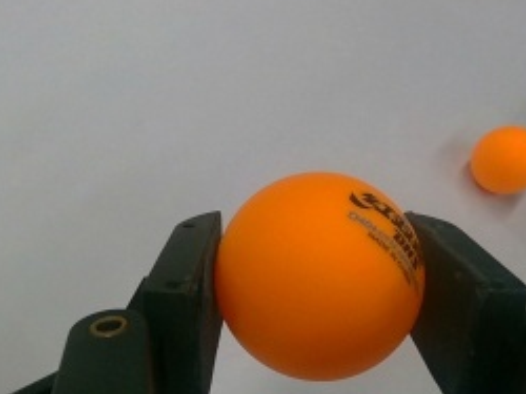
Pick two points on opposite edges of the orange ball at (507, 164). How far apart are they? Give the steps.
True size ≈ 3.8 cm
Edge pixels: (507, 127), (507, 192)
Size in the image = 192 - 127 = 65 px
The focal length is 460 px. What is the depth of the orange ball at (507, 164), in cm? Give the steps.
Depth = focal length * true size / size in the image = 460 * 3.8 / 65 = 26.9 cm
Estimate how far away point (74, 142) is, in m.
0.246
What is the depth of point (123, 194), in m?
0.239
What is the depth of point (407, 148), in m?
0.290
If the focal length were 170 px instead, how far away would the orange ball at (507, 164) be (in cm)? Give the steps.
Depth = focal length * true size / size in the image = 170 * 3.8 / 65 = 9.9 cm
